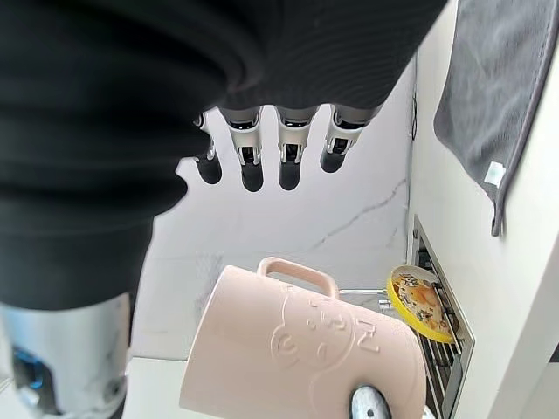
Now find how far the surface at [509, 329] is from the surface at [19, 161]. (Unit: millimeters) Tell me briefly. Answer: Estimated: 463 mm.
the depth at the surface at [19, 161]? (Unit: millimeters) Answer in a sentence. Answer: Its depth is about 44 mm.
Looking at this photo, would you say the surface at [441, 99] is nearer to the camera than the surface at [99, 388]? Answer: No
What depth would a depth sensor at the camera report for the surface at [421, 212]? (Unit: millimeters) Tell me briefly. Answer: Close to 690 mm.
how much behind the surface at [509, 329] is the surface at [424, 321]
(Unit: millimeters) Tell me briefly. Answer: 235 mm farther.
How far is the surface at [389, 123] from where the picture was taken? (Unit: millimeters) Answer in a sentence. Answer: Its depth is about 722 mm.
